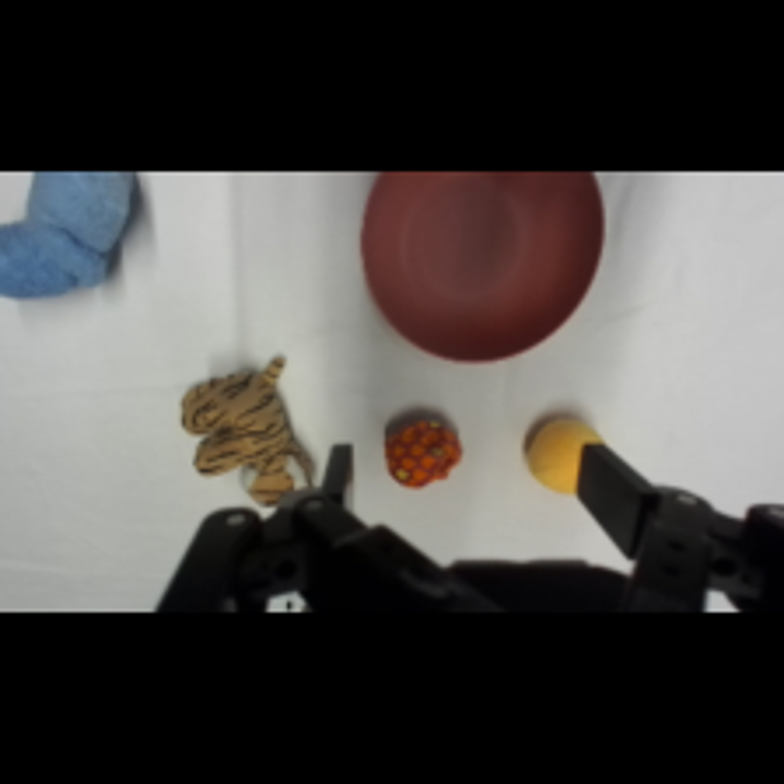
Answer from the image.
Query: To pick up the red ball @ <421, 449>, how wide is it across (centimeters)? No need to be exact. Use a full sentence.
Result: The real width of the red ball @ <421, 449> is roughly 7 centimeters.
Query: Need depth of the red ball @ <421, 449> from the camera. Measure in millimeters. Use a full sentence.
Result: From the viewpoint of this photo, the red ball @ <421, 449> is 376 millimeters away.
